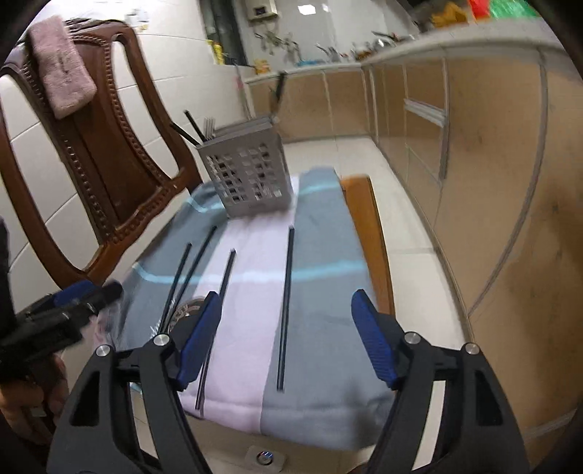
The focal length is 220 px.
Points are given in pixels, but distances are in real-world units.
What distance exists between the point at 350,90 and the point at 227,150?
2034 mm

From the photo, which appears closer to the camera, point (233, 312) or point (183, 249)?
point (233, 312)

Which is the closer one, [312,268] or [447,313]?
[312,268]

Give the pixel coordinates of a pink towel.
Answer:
(62, 69)

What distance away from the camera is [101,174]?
27.2 centimetres

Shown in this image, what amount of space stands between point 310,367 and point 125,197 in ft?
1.29

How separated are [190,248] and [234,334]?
216 millimetres

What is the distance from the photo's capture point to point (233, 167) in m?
0.36

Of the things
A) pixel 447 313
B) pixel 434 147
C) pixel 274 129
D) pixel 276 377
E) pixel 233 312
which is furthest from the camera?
pixel 434 147

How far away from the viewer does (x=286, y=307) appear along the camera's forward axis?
0.24 m

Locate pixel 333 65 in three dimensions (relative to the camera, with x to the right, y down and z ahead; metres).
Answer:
(0.416, -1.614, 1.630)

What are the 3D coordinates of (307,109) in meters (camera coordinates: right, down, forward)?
(0.183, -1.269, 1.984)

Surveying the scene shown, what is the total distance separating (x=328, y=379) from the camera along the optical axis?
0.16m

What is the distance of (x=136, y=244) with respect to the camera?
2.538 feet

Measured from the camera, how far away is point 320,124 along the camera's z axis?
6.801 feet

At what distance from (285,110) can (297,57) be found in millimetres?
791

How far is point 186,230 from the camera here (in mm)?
438

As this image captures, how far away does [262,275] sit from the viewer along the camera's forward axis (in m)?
0.29
